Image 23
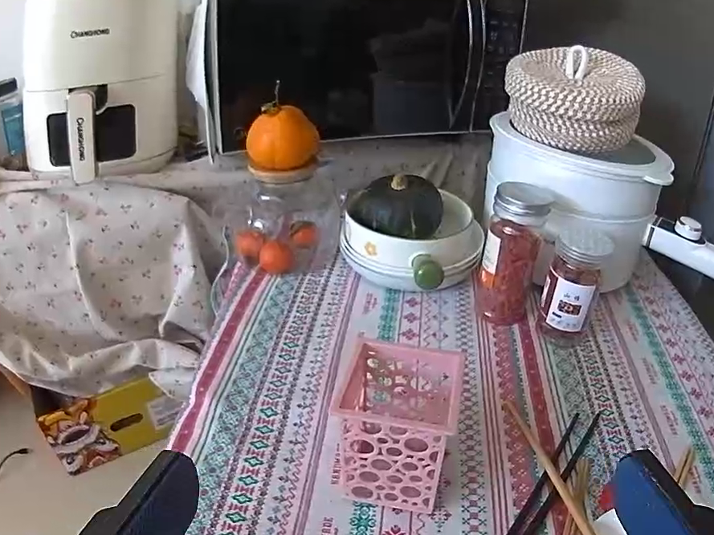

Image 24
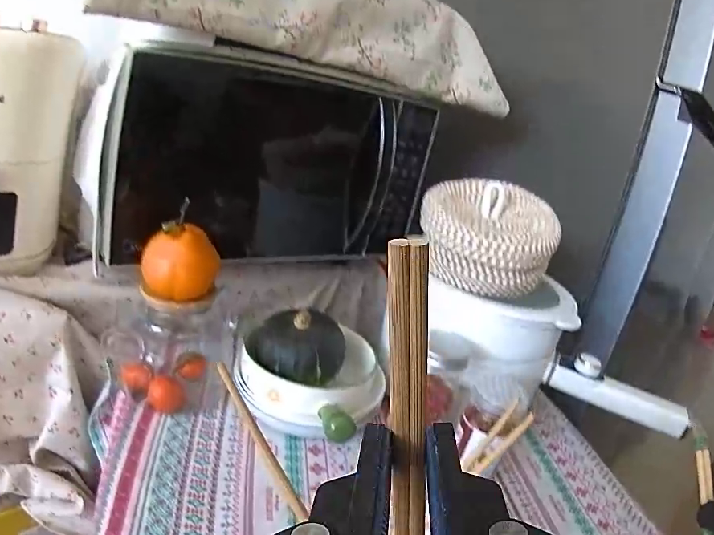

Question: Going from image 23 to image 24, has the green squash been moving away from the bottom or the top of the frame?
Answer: the top

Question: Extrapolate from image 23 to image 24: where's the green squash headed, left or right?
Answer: left

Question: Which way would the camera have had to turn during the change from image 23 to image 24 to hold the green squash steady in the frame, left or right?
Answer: left

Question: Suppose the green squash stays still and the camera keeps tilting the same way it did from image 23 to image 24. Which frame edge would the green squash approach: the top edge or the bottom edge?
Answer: the bottom edge

